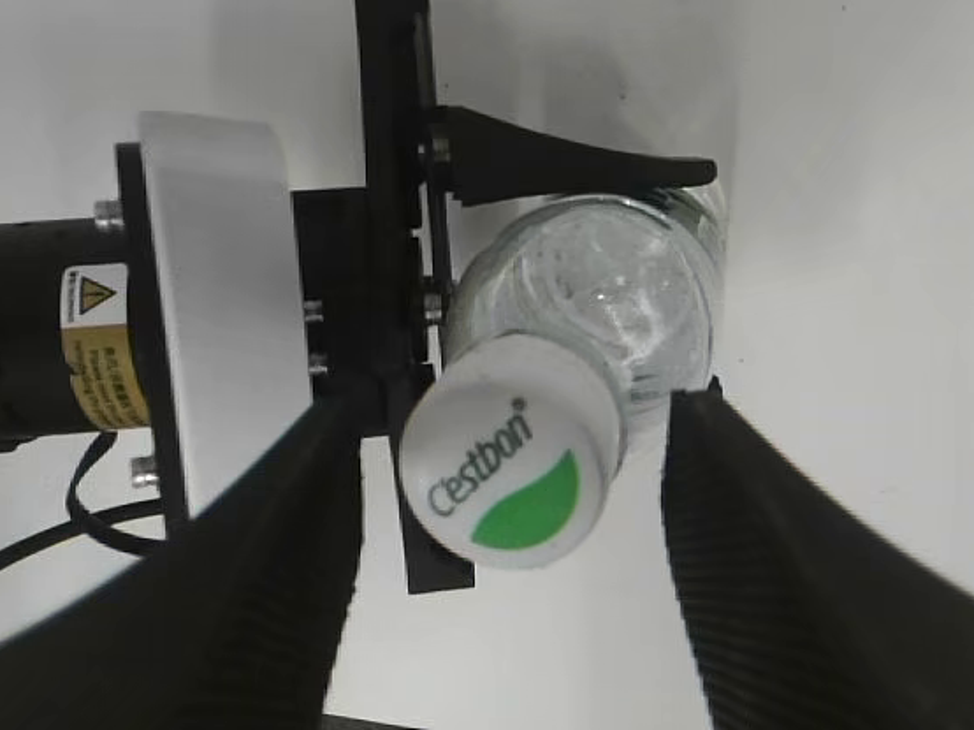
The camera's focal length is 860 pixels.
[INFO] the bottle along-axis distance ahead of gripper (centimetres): 5.3
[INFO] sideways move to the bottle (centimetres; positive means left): -1.4
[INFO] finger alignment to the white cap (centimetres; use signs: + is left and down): [0.0, -0.6]
